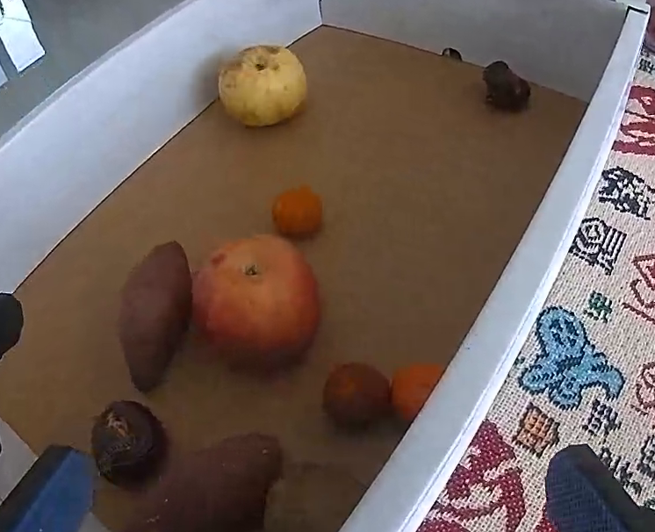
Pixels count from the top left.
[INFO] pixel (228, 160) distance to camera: 388 mm.
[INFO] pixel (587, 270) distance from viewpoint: 300 mm.
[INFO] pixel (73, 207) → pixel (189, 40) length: 152 mm.
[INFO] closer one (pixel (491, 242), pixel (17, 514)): Pixel (17, 514).
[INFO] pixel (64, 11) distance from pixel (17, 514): 2550 mm.
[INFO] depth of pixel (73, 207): 355 mm.
